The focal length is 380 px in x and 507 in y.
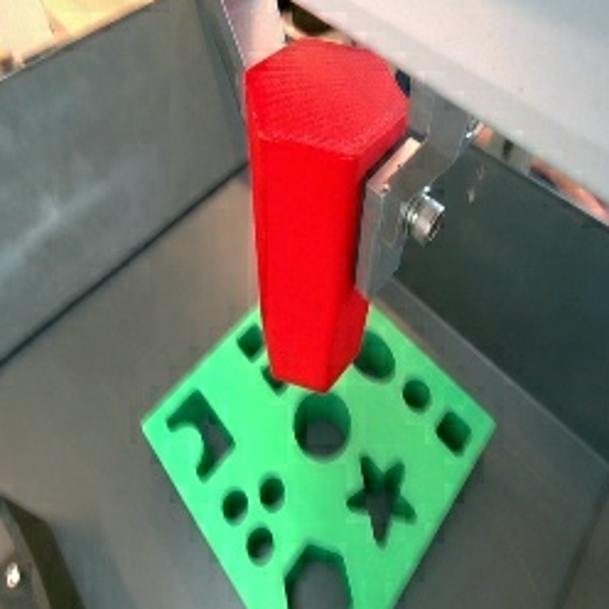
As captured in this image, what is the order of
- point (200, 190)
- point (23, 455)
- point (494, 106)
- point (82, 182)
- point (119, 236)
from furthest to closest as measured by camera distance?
point (200, 190) → point (119, 236) → point (82, 182) → point (23, 455) → point (494, 106)

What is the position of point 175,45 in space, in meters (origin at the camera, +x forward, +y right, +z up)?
(0.503, -0.171, 0.258)

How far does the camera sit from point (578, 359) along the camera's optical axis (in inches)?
14.17

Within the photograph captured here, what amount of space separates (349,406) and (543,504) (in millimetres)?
195

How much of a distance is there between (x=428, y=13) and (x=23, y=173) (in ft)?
1.639

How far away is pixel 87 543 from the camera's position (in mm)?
348

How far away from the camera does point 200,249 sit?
0.513m

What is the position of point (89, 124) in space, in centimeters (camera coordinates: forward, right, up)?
(46.0, -26.1, 16.5)

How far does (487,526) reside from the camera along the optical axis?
34.9 centimetres

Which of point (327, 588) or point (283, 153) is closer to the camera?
point (283, 153)

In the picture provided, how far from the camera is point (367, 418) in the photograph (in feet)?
1.141

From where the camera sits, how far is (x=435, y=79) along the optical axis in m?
0.076

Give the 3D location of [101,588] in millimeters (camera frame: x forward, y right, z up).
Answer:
(331, -179, -188)

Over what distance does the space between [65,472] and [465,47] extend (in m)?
0.440

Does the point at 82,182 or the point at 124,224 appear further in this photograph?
the point at 124,224

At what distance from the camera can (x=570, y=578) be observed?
33.0cm

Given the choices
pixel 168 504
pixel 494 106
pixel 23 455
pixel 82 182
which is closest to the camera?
pixel 494 106

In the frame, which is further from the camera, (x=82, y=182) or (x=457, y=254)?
(x=82, y=182)

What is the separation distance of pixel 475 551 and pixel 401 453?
9.7cm

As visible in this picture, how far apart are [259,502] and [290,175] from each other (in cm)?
25.7

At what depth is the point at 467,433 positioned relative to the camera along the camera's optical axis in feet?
1.130

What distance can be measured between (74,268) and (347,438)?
366 mm

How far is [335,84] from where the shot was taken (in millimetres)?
121
